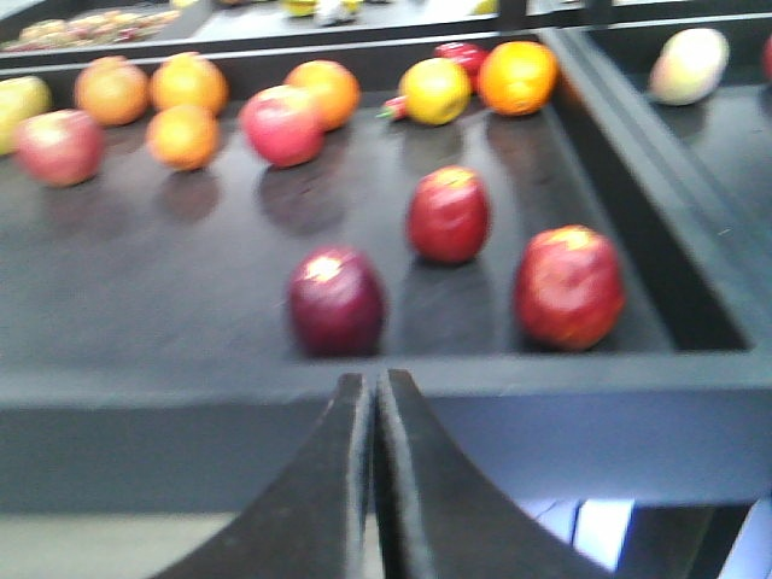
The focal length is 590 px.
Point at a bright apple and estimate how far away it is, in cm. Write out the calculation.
Position in the image: (569, 288)
Edges: (553, 346), (589, 228)
Apparent span = √((589 − 553)² + (346 − 228)²) = 123 px
True span ≈ 8.7 cm
Distance = focal length × true span ÷ apparent span = 590 × 8.7 ÷ 123 = 41.7 cm
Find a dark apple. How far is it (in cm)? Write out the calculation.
Position in the image: (335, 303)
Edges: (287, 302), (384, 302)
Apparent span = 384 − 287 = 97 px
True span ≈ 7.0 cm
Distance = focal length × true span ÷ apparent span = 590 × 7.0 ÷ 97 = 42.6 cm
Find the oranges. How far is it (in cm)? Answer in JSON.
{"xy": [187, 85], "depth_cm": 86.4}
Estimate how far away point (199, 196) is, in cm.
71.0
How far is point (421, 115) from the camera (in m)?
0.788
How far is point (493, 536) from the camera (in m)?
0.065
